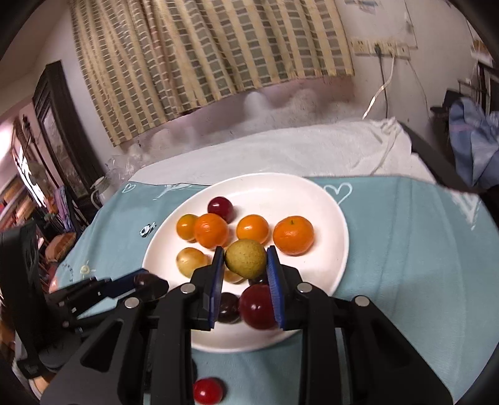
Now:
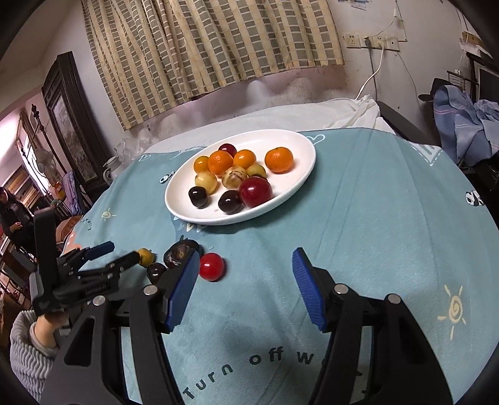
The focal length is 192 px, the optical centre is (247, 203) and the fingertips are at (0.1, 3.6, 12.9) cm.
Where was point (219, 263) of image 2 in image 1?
[217, 389]
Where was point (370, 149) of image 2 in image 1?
[416, 215]
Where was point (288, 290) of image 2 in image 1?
out of view
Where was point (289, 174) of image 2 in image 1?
[308, 256]
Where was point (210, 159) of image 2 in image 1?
[197, 226]
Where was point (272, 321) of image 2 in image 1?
out of view
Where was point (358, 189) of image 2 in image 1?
[400, 293]
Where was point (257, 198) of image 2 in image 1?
[262, 324]
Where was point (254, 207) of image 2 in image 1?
[259, 331]
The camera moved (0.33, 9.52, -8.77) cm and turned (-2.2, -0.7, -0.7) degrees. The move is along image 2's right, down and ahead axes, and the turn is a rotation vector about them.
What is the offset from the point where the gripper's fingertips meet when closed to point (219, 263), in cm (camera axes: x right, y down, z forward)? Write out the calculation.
Same point in image 1: (217, 389)
Lens distortion: too large to triangulate
Depth by eye ≈ 19.4 cm
Right of the camera ≈ -2.9 cm
Down from the camera ≈ 6.3 cm
From the fingertips = (right, down, depth) - fingertips = (-2.9, 6.3, 19.4) - (0.1, 3.6, 12.9) = (-3.0, 2.7, 6.5) cm
Would closing now pinch that exact spot? no
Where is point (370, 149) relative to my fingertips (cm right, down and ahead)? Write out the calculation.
Same point in image 1: (416, 215)
Lens distortion: too large to triangulate
Depth by eye ≈ 24.1 cm
Right of the camera ≈ 19.0 cm
Down from the camera ≈ -8.4 cm
From the fingertips = (right, down, depth) - fingertips = (19.0, -8.4, 24.1) - (0.1, 3.6, 12.9) = (18.9, -12.0, 11.2) cm
Would closing now pinch that exact spot? no
